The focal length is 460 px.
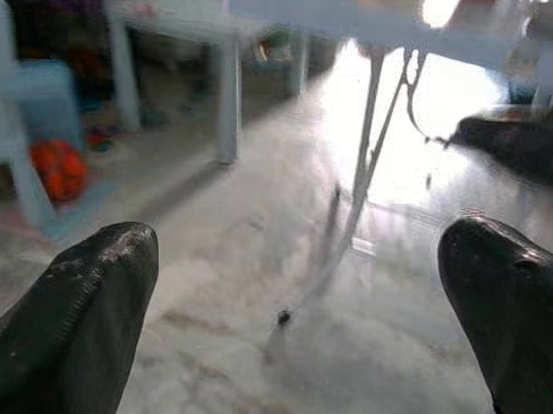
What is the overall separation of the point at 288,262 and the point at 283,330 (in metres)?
0.223

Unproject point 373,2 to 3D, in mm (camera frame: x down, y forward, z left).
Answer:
(-249, 570, -118)

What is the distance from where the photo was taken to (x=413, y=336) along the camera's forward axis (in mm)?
1083

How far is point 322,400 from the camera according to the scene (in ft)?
3.080

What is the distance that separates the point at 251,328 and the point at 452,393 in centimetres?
46.2

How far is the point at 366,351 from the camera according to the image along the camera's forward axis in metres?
1.037

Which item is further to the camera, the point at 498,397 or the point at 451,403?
the point at 451,403

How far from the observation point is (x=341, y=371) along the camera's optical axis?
39.12 inches

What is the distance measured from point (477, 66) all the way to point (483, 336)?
20.70 inches

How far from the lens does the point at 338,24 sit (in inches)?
22.65

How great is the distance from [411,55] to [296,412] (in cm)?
70.9

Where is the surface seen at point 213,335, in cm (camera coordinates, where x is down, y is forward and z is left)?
(29.5, 104.2, 14.5)

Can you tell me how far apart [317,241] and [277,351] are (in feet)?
1.264

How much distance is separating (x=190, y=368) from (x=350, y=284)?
460 millimetres

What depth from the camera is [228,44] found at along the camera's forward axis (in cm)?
139.9

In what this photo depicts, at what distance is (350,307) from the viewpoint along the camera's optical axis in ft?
3.722

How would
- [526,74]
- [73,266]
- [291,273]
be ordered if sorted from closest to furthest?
1. [73,266]
2. [526,74]
3. [291,273]

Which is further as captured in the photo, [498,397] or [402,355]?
[402,355]

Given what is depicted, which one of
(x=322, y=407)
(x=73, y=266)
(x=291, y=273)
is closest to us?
(x=73, y=266)

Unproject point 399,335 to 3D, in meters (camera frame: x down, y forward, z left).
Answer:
(0.305, 1.082, -0.290)

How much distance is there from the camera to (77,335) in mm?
61

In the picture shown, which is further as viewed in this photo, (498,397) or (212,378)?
(212,378)

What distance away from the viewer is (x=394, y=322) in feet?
3.636
